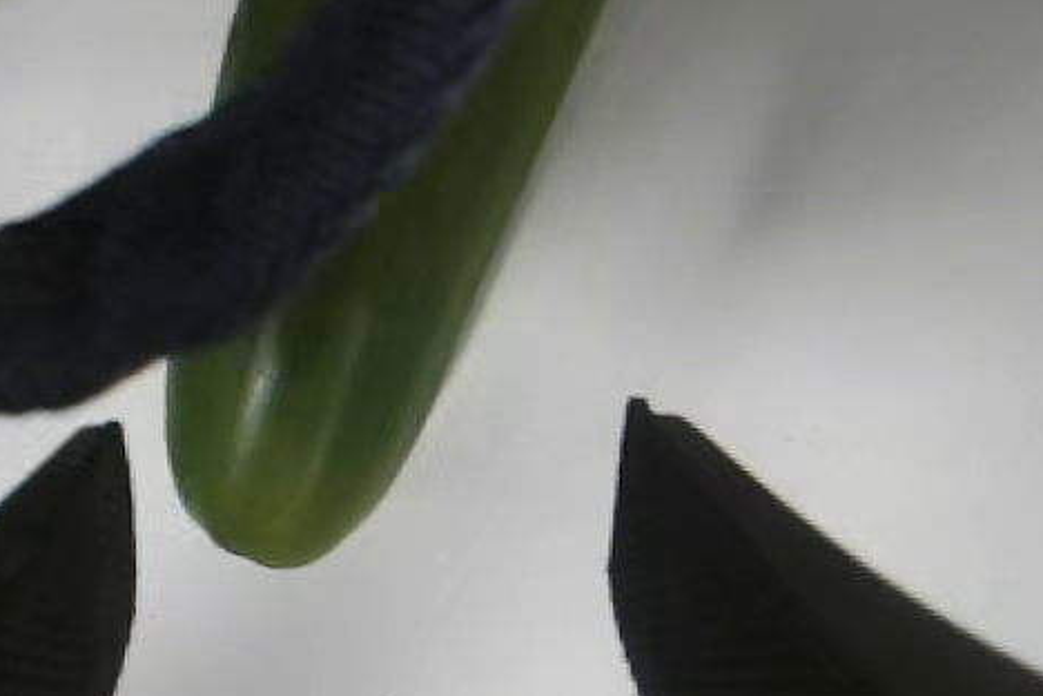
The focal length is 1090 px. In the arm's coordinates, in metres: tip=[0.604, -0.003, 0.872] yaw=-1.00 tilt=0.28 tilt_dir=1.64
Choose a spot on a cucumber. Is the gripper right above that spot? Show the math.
Cucumber: at (297, 420)
Spot straight below the gripper: (441, 347)
Offset right in the picture ~ -0.020 m
Offset up in the picture ~ -0.010 m
Picture right, in the arm's axes = (cos(yaw), sin(yaw)) = (cos(-1.00), sin(-1.00)) = (0.540, -0.841)
Picture up, in the arm's axes = (-sin(yaw), cos(yaw)) = (0.841, 0.540)
Move = offset right * picture right + offset up * picture up = -0.020 * (0.540, -0.841) + (-0.010) * (0.841, 0.540) = (-0.019, 0.011) m
Goal = tip + move = (0.604, -0.003) + (-0.019, 0.011) = (0.585, 0.008) m
Length of the move = sqrt((-0.019)**2 + 0.011**2) = 0.022 m
Lined up (within 0.02 m)? 0.022 >= 0.02, so no
